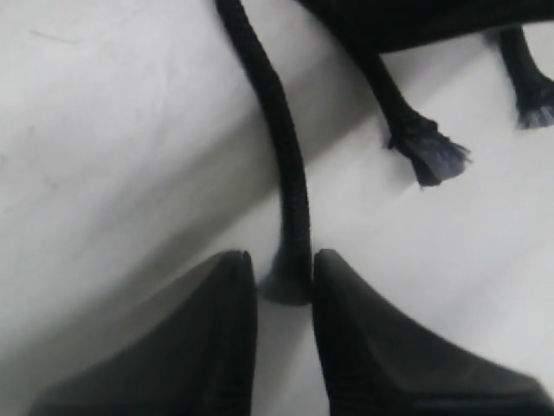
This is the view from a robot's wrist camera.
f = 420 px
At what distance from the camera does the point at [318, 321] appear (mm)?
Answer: Roughly 104 mm.
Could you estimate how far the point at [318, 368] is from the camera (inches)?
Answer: Roughly 5.3 in.
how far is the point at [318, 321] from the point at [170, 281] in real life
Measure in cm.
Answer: Roughly 4.3 cm.
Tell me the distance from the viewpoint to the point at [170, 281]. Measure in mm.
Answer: Roughly 119 mm.
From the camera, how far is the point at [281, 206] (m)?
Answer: Roughly 0.128 m.
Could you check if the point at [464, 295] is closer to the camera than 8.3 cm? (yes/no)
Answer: No.
